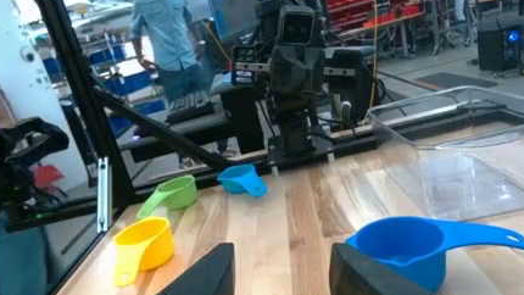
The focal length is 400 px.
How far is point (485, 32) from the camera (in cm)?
371.5
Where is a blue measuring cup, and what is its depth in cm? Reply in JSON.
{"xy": [240, 181], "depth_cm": 66.0}
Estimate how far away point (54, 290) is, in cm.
51.0
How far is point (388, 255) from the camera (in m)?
0.393
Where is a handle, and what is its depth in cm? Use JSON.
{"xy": [466, 234], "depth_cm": 33.3}
